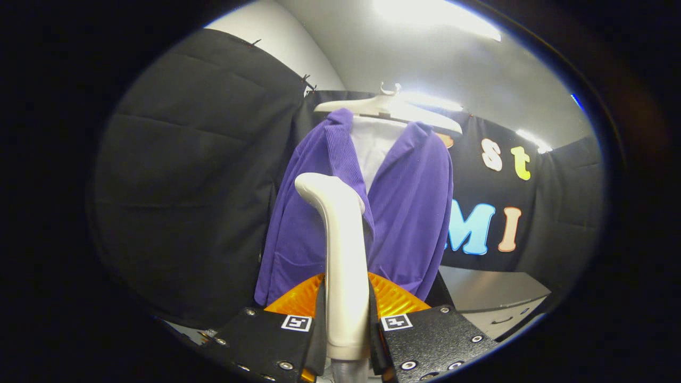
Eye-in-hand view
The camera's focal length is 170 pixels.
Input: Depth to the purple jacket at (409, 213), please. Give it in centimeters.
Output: approximately 30.6 centimeters
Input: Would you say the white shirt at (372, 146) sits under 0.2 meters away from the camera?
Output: nope
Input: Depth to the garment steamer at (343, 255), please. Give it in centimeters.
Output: approximately 11.2 centimeters
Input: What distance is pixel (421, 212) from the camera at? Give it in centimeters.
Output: approximately 30.8 centimeters
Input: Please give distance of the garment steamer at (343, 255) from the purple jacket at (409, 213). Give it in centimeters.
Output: approximately 22.8 centimeters
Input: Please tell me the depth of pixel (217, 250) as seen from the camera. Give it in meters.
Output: approximately 0.663 meters
